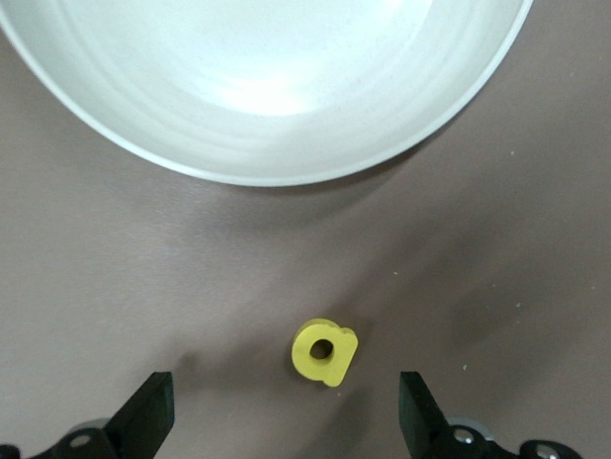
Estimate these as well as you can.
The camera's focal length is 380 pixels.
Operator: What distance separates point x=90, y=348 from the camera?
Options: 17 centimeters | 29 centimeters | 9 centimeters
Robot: 17 centimeters
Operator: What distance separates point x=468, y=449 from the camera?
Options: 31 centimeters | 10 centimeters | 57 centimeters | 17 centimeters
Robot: 10 centimeters
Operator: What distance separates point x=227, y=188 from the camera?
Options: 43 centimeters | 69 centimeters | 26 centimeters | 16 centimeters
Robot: 16 centimeters
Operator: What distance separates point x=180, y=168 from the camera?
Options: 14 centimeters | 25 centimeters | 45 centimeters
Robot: 14 centimeters
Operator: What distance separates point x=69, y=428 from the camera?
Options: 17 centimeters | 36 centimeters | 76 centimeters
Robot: 17 centimeters
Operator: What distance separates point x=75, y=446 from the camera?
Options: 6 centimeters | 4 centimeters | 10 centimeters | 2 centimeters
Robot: 10 centimeters
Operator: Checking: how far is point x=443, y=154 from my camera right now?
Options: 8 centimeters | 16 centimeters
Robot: 16 centimeters
